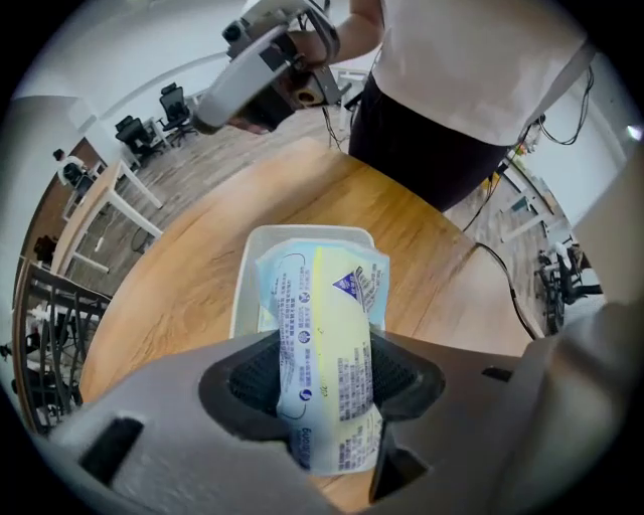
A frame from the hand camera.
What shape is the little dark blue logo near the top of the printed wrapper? It is a triangle.
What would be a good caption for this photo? Gripper holding a printed plastic packet
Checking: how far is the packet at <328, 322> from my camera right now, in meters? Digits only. 0.072
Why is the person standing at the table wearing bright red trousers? The trousers are black, not red.
